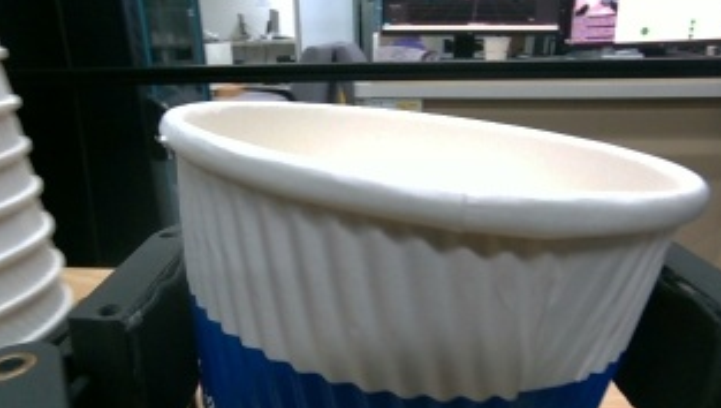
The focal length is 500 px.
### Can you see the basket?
no

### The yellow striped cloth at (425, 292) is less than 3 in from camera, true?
yellow striped cloth not visible

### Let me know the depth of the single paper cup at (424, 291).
2.0 in

